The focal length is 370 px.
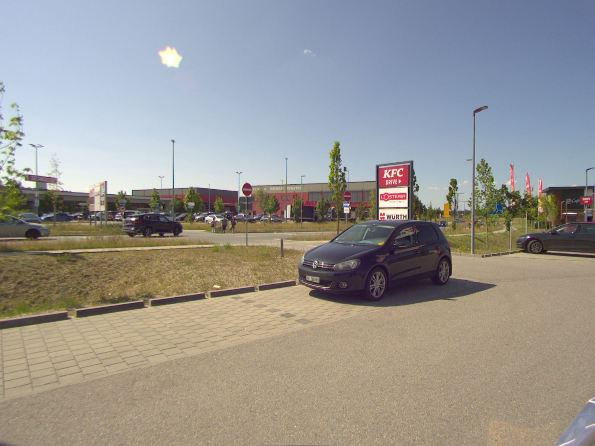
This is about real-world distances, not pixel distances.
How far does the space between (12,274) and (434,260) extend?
1178cm

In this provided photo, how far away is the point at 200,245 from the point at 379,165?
36.2ft

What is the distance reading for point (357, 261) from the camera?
6720 mm

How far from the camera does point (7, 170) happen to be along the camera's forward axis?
348 inches

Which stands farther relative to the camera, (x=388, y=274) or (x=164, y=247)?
(x=164, y=247)

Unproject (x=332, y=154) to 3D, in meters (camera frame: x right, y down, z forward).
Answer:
(2.61, -4.93, 27.37)

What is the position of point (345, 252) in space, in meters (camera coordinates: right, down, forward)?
(0.93, 0.54, 7.05)

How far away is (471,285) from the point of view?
8483 mm

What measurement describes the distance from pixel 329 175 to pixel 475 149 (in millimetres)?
13373

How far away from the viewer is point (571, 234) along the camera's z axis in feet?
52.6

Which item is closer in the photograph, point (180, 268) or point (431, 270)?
point (431, 270)

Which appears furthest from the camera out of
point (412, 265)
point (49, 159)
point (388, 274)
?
point (49, 159)

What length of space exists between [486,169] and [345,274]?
23.0m

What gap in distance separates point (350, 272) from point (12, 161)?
27.6ft

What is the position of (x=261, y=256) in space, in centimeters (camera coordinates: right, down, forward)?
(-130, 116, 1345)

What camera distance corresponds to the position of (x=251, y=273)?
10.00m

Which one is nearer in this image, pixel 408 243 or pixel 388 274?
pixel 388 274

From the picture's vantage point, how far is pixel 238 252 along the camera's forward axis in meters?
14.6

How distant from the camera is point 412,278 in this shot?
7634 mm

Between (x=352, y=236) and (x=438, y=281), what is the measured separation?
7.29ft

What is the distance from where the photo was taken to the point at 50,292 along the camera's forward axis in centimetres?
1072

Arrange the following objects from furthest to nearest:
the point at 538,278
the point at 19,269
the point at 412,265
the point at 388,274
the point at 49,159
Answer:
the point at 49,159, the point at 19,269, the point at 538,278, the point at 412,265, the point at 388,274

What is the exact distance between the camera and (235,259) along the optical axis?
12.5 meters
